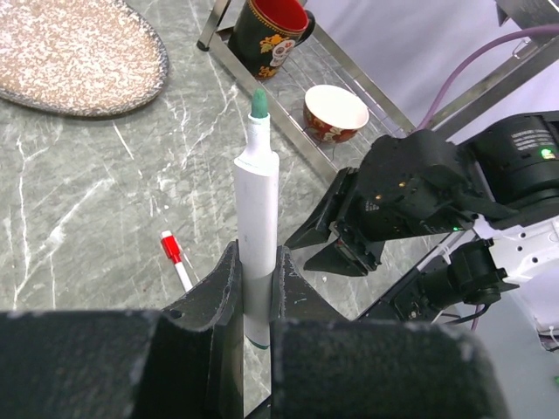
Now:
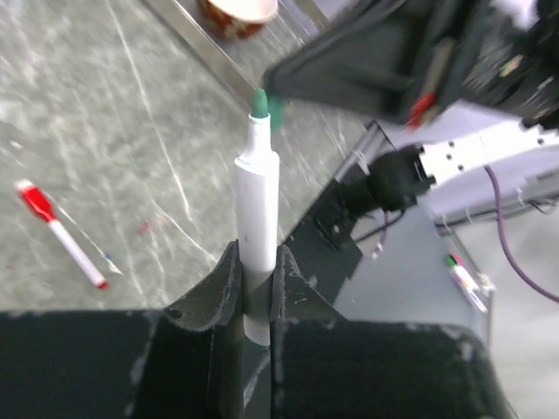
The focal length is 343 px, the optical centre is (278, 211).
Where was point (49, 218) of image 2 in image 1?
[176, 260]
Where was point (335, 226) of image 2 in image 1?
[413, 312]
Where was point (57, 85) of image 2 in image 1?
[199, 170]
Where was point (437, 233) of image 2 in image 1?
[542, 346]
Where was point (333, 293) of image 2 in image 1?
hidden
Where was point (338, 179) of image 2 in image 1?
[419, 268]
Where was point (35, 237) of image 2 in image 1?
[164, 273]
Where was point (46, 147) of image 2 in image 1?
[184, 211]
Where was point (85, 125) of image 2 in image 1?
[212, 199]
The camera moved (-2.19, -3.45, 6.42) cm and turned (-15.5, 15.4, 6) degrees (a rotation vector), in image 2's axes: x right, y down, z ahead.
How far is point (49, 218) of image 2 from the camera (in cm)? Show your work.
Match in image 1: (176, 260)
Lens distortion: small
Corrected for the turn = (176, 260) rotated by (15.5, -15.4, -6) degrees = (66, 183)
Parallax in y = 183 - 218 = -35 px
Pixels from centre = 183 - 211 = -28 px
Depth = (focal length * move down - pixels from centre * move ahead) / parallax = (343 * (-3.45) - (-28) * 6.42) / (-35) = (-1183.35 - (-179.76)) / (-35) = -1003.59 / (-35) = 28.7 cm
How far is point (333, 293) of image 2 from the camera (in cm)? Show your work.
Match in image 1: hidden, so can't triangulate
Depth by eye: about 50.0 cm
